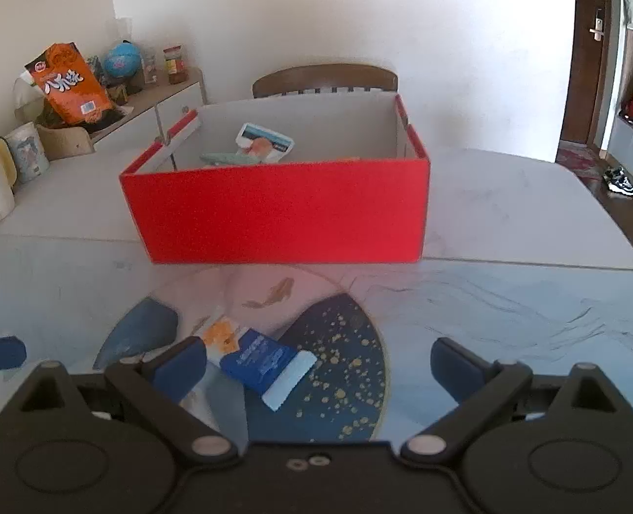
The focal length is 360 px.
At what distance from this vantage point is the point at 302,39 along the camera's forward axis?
1038 millimetres

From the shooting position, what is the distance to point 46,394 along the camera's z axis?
7.1 centimetres

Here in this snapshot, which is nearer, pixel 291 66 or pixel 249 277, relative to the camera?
pixel 249 277

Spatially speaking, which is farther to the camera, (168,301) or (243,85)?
(243,85)

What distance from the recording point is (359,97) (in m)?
0.435

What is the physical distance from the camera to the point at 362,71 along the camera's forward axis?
1.026 meters

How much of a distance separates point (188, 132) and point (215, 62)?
899 millimetres

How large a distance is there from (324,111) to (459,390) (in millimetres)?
420

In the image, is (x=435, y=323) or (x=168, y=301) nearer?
(x=435, y=323)

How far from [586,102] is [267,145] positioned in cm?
302.8

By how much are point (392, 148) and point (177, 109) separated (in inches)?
34.39

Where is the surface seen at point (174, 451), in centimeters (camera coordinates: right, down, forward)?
(-2.6, 3.5, 5.6)

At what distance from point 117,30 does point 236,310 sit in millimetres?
1371

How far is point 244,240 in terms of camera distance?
33.9 centimetres

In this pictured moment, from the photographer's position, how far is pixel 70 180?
0.608m

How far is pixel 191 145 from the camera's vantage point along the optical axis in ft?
1.480

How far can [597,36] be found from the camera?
174.6 centimetres

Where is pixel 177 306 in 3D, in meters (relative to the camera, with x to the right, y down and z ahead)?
(-0.129, 0.046, 0.319)

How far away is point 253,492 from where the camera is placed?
47mm

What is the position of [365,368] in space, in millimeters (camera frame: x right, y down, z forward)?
(35, 81, 257)

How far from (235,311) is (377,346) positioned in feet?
0.412

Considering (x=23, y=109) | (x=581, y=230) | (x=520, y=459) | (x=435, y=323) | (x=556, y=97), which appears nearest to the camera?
(x=520, y=459)

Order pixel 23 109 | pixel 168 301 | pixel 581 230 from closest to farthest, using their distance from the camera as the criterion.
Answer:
pixel 168 301 → pixel 581 230 → pixel 23 109
